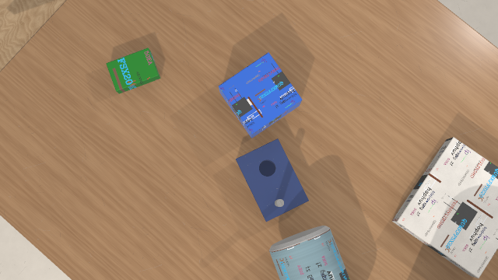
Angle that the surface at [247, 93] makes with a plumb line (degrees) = 90°
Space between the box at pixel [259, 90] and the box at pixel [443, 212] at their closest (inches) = 6.8 inches
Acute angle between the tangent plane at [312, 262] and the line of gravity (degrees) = 87°
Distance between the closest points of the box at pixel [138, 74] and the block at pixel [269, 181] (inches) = 5.5 inches
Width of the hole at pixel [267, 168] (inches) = 0.8 inches
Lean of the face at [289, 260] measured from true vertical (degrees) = 57°
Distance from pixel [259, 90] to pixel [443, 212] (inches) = 10.2 inches
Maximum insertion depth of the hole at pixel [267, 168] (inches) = 0.6 inches
